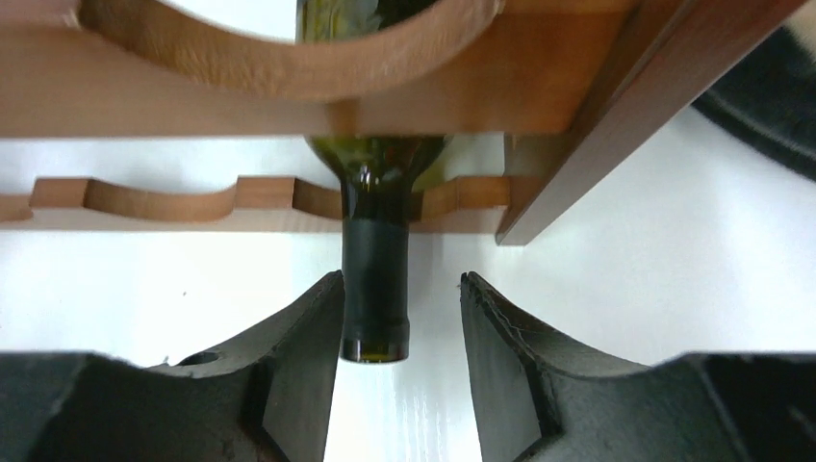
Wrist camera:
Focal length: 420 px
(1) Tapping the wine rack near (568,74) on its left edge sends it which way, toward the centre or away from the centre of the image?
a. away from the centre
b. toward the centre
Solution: a. away from the centre
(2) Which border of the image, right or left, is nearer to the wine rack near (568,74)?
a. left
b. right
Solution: b. right
